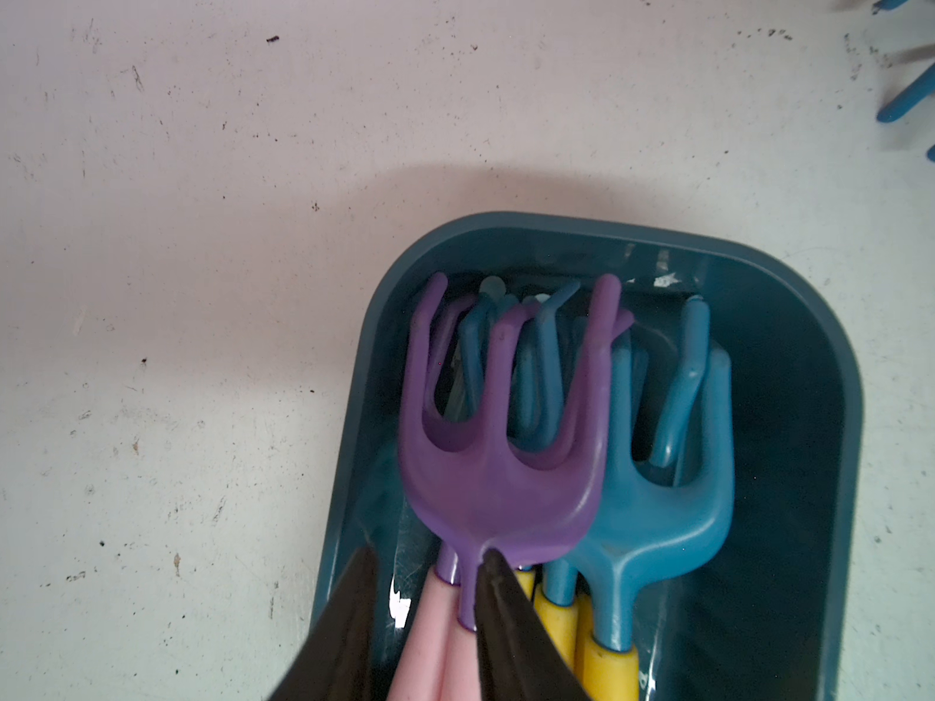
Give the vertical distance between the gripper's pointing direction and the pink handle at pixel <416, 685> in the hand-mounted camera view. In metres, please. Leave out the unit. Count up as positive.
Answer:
-0.084
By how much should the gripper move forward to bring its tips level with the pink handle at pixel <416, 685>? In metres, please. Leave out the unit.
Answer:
0.016
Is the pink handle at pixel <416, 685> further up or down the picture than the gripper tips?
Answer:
down
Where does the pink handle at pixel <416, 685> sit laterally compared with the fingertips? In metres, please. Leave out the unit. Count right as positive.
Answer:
-0.003
